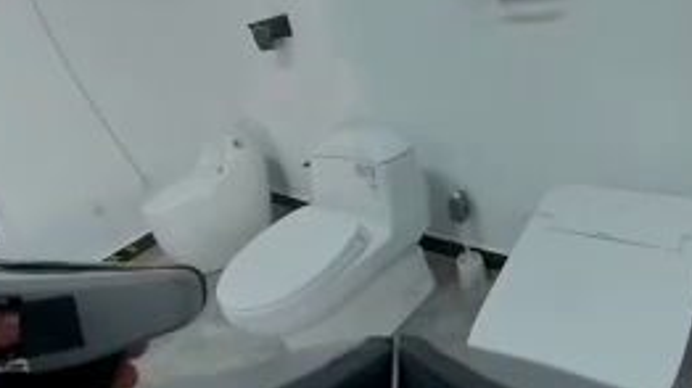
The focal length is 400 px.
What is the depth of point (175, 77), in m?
2.328
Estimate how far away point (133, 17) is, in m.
2.089
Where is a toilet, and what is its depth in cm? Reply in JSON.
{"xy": [342, 270], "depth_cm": 108.5}
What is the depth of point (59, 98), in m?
1.826
